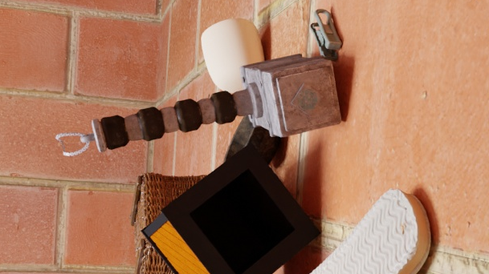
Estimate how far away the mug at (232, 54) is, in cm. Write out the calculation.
Endpoints: (231, 18), (231, 93)
Physical span ≈ 12.6 cm
Span in the image = 93 − 18 = 75 px
Focal length ≈ 740 px
Depth = focal length × physical span / span in the image = 740 × 12.6 / 75 = 124.3 cm
